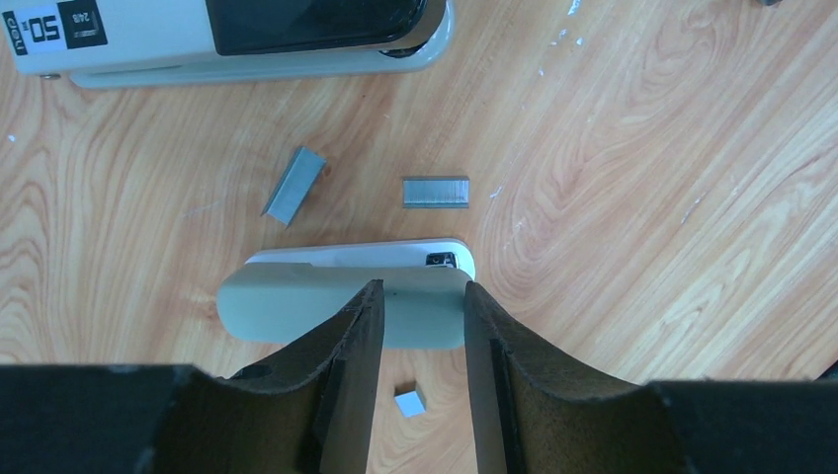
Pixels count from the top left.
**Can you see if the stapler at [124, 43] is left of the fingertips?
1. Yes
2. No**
1.

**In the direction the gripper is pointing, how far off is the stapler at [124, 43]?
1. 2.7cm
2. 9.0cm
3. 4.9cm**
3.

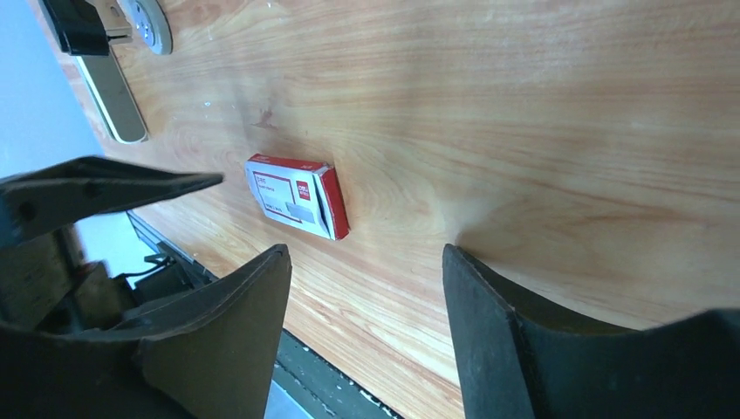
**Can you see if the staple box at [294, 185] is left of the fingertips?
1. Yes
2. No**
1.

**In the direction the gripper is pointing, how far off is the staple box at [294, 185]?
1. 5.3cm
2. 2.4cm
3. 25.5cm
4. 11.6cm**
1.

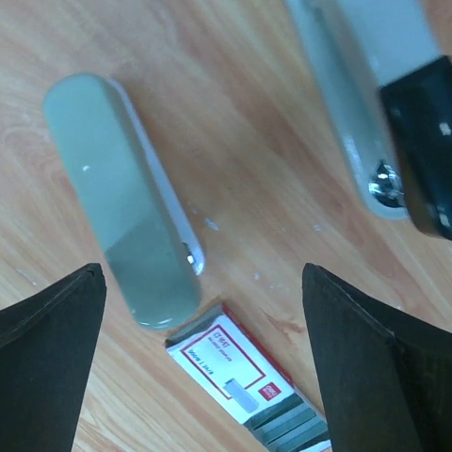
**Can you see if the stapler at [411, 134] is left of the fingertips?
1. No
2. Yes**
1.

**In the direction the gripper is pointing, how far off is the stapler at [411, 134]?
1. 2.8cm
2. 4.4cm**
1.

